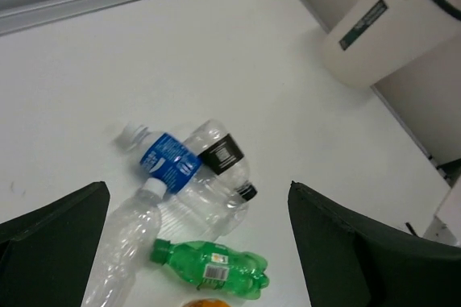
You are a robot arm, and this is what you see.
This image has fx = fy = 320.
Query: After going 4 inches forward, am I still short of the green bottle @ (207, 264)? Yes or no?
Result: No.
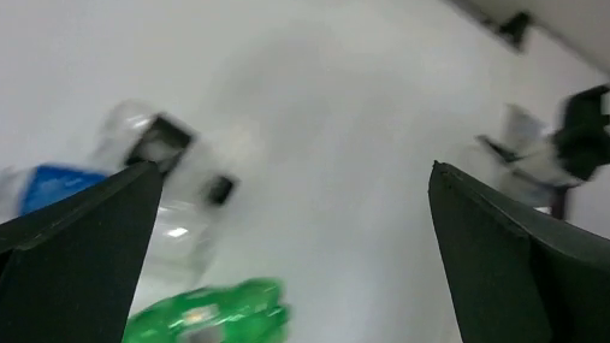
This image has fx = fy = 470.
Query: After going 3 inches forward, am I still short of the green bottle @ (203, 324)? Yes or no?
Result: No.
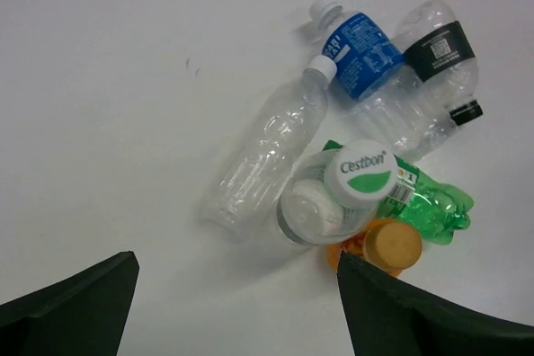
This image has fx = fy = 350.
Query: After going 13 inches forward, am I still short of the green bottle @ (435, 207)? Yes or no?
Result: No.
